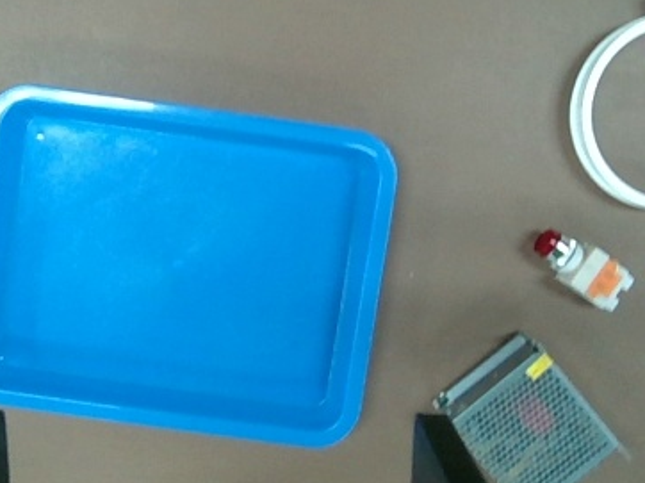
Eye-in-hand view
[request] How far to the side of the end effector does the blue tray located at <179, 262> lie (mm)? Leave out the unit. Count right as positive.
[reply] -53
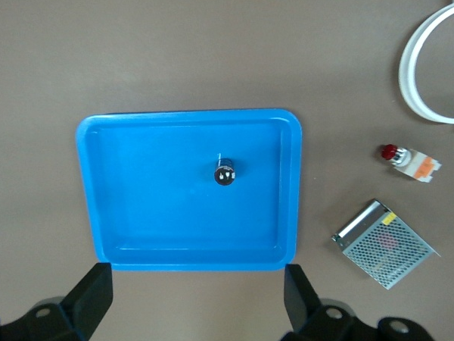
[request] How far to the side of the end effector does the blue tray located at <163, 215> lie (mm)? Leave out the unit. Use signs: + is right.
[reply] -81
